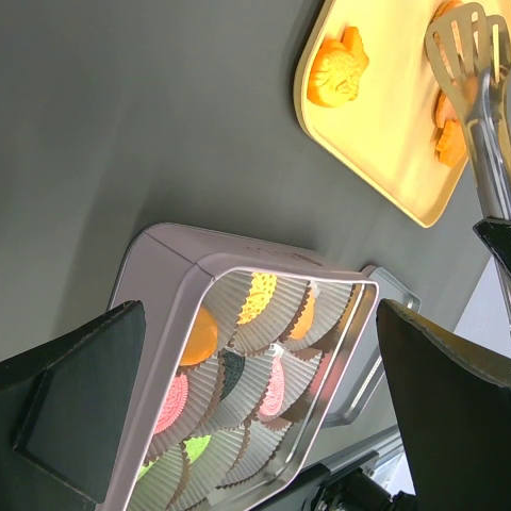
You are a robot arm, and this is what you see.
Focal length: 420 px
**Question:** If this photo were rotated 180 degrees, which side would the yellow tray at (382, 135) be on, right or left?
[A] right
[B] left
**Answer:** B

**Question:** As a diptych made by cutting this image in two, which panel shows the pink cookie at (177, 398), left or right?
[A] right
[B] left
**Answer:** B

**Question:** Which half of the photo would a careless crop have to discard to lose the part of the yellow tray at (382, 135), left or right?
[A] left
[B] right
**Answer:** B

